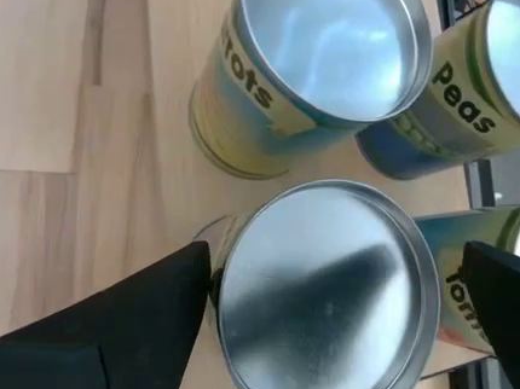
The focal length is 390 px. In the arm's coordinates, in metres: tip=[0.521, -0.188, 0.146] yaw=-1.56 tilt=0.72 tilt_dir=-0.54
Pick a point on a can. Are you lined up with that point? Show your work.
Can: at (321, 289)
Spot straight below the gripper: (336, 255)
Gap right in the image: about -0.004 m
Gap up in the image: about -0.009 m
Image right, in the arm's axes = (cos(yaw), sin(yaw)) = (cos(-1.56), sin(-1.56)) = (0.011, -1.000)
Image up, in the arm's axes = (-sin(yaw), cos(yaw)) = (1.000, 0.011)
Move = gap right * image right + gap up * image up = -0.004 * (0.011, -1.000) + (-0.009) * (1.000, 0.011) = (-0.009, 0.004) m
Goal = tip + move = (0.521, -0.188) + (-0.009, 0.004) = (0.512, -0.184) m
Length of the move = sqrt((-0.009)^2 + 0.004^2) = 0.010 m
Lined up (within 0.02 m)? 0.010 < 0.02, so yes
